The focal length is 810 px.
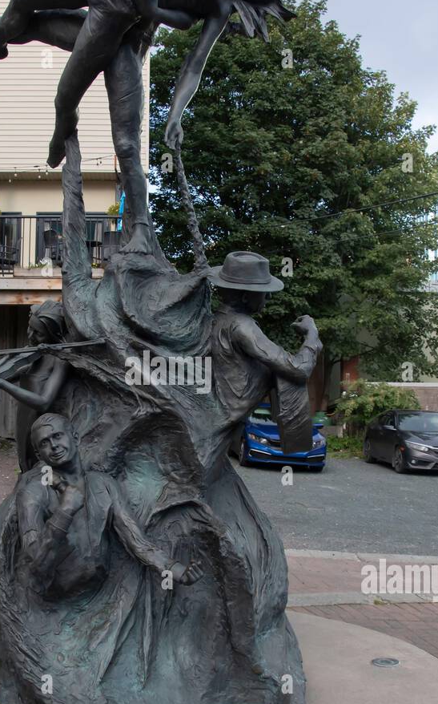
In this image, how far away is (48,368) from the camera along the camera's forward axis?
15.7ft

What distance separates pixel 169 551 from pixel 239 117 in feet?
64.5

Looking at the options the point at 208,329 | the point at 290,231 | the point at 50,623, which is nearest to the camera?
the point at 50,623

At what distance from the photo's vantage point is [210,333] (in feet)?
16.0

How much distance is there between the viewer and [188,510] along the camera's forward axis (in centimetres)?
446

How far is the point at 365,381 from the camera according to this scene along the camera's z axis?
71.0 ft

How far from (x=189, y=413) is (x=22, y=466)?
1.27m

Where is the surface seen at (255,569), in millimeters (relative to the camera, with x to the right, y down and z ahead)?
(208, 1222, 4489)

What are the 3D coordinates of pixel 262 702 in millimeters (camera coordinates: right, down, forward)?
(233, 1868, 4213)

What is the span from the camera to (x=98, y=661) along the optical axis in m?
3.94

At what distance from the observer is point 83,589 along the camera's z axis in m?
4.18

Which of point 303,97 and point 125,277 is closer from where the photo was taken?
point 125,277

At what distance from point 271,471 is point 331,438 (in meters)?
4.73

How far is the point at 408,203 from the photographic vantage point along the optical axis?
25098 millimetres

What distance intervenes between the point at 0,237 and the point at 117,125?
11779 mm

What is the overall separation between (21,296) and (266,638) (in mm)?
11845

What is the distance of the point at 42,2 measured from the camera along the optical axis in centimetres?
501

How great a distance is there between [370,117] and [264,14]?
20.0 meters

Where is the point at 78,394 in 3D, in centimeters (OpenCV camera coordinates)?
(-85, 25, 482)

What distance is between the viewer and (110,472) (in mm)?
4519

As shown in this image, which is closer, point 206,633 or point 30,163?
point 206,633

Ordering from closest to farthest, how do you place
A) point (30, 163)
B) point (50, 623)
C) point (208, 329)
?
point (50, 623)
point (208, 329)
point (30, 163)

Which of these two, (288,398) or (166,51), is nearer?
(288,398)
